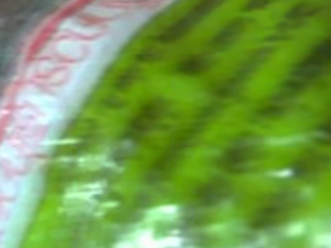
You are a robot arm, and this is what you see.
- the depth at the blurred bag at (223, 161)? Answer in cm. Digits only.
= 5.9
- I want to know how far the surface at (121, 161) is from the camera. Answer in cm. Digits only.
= 6.3
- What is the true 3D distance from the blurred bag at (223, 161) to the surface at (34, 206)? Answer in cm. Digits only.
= 2.8
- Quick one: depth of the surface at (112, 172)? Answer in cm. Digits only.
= 6.3
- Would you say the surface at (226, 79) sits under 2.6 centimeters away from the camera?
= no
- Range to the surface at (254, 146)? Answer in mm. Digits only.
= 59
